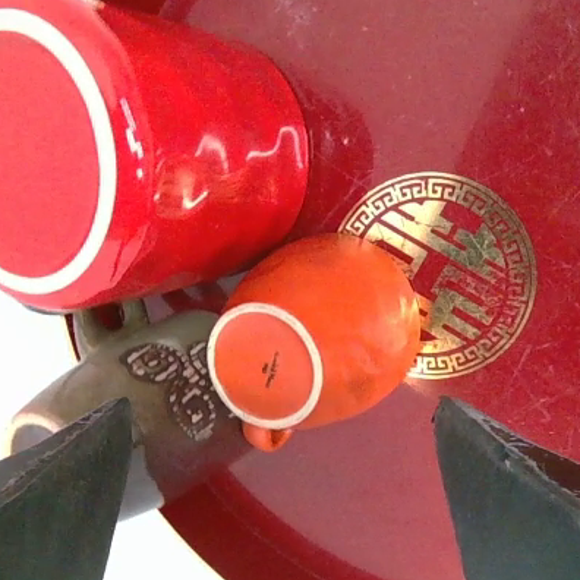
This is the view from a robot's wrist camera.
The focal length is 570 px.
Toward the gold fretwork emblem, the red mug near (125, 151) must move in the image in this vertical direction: down.
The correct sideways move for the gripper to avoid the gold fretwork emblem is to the left.
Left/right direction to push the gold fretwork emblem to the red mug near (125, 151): left.
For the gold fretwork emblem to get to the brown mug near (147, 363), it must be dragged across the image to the left.
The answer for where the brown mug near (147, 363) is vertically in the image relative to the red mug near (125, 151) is down.
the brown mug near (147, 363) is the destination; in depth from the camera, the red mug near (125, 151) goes farther
